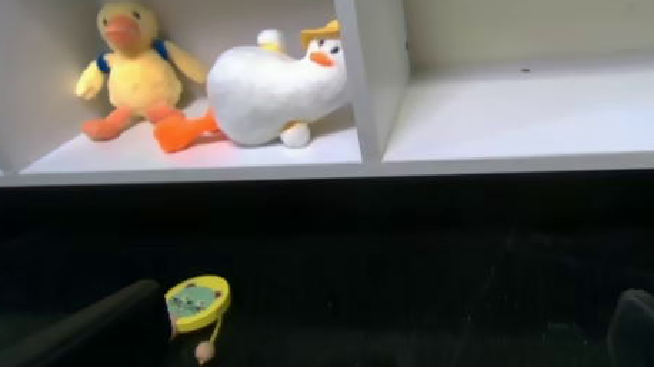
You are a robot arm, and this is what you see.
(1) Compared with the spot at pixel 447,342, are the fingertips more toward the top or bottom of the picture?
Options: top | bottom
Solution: top
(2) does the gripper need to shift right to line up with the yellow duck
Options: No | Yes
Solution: No
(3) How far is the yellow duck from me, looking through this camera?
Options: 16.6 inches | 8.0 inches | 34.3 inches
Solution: 16.6 inches
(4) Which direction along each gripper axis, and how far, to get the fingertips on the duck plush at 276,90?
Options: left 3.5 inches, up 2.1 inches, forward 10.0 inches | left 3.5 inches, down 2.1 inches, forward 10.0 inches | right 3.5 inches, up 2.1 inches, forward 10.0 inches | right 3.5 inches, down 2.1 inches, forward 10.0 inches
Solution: left 3.5 inches, down 2.1 inches, forward 10.0 inches
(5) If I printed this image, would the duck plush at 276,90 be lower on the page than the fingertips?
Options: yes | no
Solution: no
